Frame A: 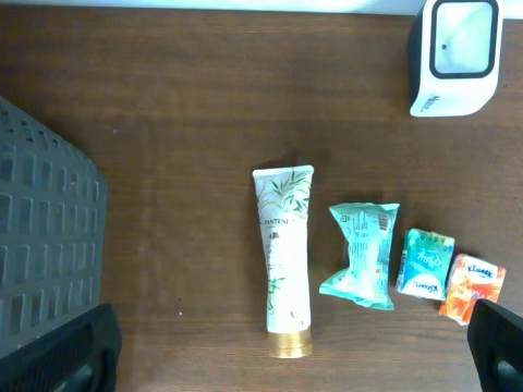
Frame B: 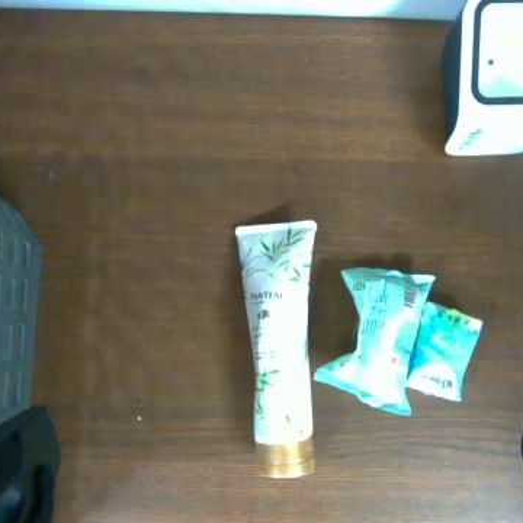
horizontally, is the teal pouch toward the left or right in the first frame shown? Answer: right
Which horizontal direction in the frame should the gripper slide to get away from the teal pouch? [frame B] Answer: left
